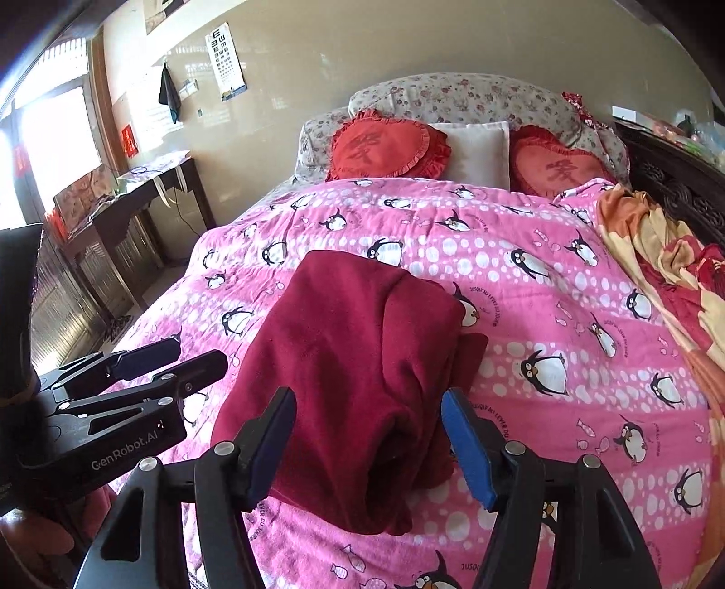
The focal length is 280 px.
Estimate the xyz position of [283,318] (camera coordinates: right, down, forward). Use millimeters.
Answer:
(-75, -3, 255)

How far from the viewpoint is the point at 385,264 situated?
28.0cm

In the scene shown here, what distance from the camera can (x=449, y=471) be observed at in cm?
18.1

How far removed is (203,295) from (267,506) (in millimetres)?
344

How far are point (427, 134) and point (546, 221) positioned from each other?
1.712 ft

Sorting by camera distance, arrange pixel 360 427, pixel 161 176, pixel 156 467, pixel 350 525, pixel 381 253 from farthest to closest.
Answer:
1. pixel 161 176
2. pixel 381 253
3. pixel 360 427
4. pixel 350 525
5. pixel 156 467

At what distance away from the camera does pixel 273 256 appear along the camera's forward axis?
443mm

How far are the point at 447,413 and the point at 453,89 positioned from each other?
1073 millimetres

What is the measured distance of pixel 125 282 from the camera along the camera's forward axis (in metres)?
1.072

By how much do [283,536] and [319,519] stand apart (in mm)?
35

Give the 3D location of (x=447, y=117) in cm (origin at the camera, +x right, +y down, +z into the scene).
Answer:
(28.9, -70.9, 74.8)

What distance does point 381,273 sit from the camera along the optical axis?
267 mm

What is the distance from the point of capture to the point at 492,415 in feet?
0.704

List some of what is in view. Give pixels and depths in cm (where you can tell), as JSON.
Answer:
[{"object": "pink penguin quilt", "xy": [566, 317], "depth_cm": 25.3}, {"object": "dark desk", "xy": [136, 204]}, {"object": "dark red fleece garment", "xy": [362, 326], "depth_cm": 23.6}]

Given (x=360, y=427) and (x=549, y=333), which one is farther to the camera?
(x=549, y=333)

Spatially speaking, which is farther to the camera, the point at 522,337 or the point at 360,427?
the point at 522,337

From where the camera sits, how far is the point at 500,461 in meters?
0.067

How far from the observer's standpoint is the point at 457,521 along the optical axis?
15.9 centimetres
